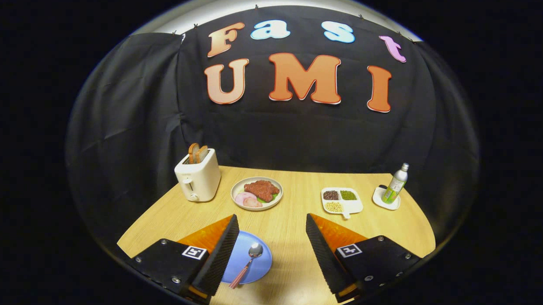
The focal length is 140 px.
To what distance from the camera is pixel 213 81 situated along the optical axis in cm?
71.4

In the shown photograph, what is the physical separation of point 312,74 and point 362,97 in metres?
0.282

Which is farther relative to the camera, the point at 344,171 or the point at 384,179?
the point at 344,171

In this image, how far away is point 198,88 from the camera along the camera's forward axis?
2.483ft

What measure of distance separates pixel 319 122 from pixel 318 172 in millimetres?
327

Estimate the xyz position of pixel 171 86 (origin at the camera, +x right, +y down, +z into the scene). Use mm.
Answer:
(-686, -536, 705)

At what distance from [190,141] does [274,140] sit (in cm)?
59.4

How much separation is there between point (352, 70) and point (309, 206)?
0.755 metres

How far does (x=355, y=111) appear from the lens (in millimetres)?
608

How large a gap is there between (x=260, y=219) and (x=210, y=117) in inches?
29.06

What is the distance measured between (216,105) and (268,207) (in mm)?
713

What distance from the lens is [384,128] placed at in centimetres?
59.3

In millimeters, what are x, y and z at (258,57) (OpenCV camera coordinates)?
(-70, -585, 601)

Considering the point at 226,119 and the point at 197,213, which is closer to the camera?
the point at 197,213

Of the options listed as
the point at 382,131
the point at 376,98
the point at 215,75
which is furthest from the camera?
the point at 215,75

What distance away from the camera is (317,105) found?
0.651m

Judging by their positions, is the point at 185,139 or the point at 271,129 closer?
the point at 271,129

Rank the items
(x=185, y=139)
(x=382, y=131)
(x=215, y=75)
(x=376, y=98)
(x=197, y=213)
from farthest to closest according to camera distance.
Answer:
(x=185, y=139)
(x=215, y=75)
(x=382, y=131)
(x=376, y=98)
(x=197, y=213)

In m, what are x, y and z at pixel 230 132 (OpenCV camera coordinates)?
(-0.248, -0.142, 0.835)

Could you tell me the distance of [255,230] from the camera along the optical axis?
14.50 inches

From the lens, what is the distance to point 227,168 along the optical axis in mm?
789

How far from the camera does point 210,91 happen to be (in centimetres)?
74.6

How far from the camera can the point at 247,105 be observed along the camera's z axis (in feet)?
2.421
